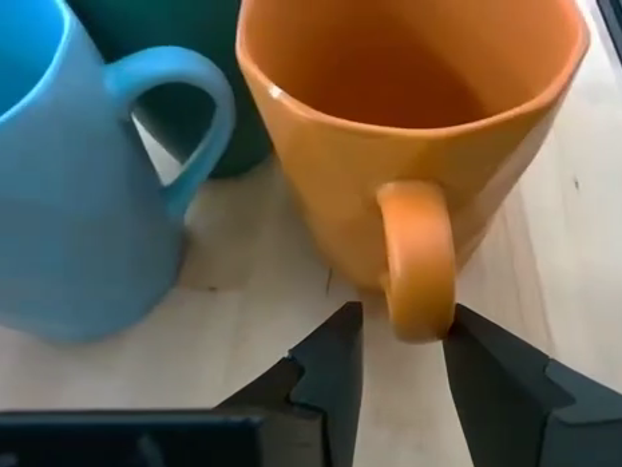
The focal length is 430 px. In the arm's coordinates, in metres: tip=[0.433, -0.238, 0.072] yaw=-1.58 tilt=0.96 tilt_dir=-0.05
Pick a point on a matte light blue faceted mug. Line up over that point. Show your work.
Matte light blue faceted mug: at (59, 213)
Spot straight below the gripper: (405, 320)
Gap right in the image ≈ -0.090 m
Gap up in the image ≈ 0.023 m
Image right, in the arm's axes = (cos(yaw), sin(yaw)) = (cos(-1.58), sin(-1.58)) = (-0.009, -1.000)
Image up, in the arm's axes = (-sin(yaw), cos(yaw)) = (1.000, -0.009)
Move = gap right * image right + gap up * image up = -0.090 * (-0.009, -1.000) + 0.023 * (1.000, -0.009) = (0.024, 0.090) m
Goal = tip + move = (0.433, -0.238) + (0.024, 0.090) = (0.457, -0.148) m
Length of the move = sqrt(0.024^2 + 0.090^2) = 0.093 m
Lined up to begin with (within 0.02 m)? 0.093 >= 0.02, so no
